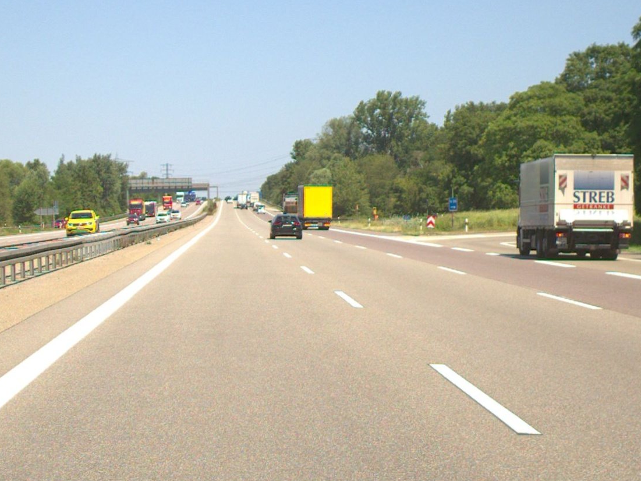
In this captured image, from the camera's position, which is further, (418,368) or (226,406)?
(418,368)

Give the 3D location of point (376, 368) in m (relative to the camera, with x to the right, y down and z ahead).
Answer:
(0.54, 1.23, 19.24)

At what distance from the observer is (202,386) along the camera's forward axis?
17.2m

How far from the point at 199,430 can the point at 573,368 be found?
6.54 m

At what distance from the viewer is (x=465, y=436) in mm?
13650

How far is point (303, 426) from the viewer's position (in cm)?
1385

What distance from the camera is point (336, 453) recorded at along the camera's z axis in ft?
41.4

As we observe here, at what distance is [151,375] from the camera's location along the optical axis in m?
18.1

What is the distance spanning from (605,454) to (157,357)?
854 centimetres

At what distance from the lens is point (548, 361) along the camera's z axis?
20518mm

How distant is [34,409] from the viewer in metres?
15.2

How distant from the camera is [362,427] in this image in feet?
46.4

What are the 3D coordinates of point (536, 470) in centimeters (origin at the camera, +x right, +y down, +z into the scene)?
(128, 135, 1188)

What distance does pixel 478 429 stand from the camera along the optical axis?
46.1 feet

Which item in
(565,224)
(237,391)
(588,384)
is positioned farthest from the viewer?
(565,224)

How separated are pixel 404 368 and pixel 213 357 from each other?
2298 mm

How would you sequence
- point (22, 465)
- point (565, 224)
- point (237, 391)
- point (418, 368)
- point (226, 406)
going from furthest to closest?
point (565, 224)
point (418, 368)
point (237, 391)
point (226, 406)
point (22, 465)

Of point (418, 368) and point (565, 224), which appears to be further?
point (565, 224)

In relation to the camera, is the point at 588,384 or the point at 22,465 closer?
the point at 22,465

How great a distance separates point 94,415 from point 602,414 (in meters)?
3.82

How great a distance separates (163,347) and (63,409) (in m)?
6.69

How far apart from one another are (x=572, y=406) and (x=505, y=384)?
199 cm

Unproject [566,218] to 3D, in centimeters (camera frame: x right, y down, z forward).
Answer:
(797, -71, 6495)
